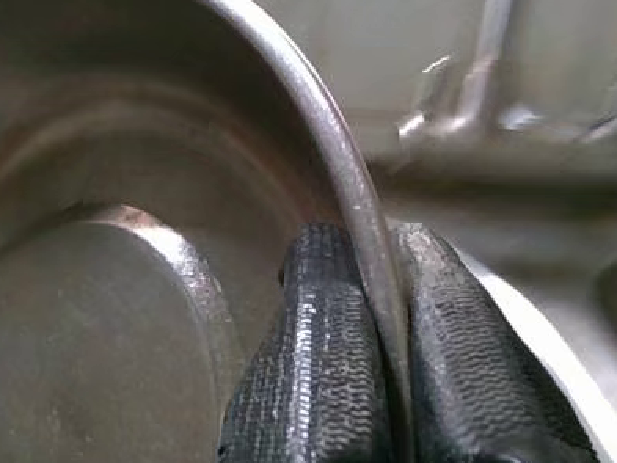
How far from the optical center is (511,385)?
0.205 ft

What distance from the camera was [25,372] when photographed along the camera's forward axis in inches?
6.32

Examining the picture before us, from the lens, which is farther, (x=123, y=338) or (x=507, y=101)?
(x=507, y=101)

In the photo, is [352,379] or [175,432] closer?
[352,379]

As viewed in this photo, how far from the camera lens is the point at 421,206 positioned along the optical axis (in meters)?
0.41

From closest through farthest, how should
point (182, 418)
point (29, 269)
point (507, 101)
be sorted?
point (182, 418) < point (29, 269) < point (507, 101)

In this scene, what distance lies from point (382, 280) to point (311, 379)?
17 mm

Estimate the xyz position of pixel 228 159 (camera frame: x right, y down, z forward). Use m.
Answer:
(-0.018, -0.016, 0.140)

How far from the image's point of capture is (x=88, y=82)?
0.514 ft

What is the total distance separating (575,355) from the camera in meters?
0.30

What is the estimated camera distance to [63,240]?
0.543ft

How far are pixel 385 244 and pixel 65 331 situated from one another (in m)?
0.11

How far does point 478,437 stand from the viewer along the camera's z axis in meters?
0.06

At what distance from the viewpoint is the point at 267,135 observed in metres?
0.13

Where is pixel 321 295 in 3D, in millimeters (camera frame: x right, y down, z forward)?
(1, 7, 74)

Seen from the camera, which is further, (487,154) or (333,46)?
(333,46)

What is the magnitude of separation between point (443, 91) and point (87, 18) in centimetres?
23.2

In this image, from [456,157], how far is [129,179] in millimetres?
220

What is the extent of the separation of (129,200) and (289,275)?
87mm

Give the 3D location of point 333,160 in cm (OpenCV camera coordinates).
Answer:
(0.3, -0.9, 8.4)

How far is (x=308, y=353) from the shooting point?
0.214ft

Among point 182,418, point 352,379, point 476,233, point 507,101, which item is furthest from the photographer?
point 476,233

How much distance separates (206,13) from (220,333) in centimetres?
6.3
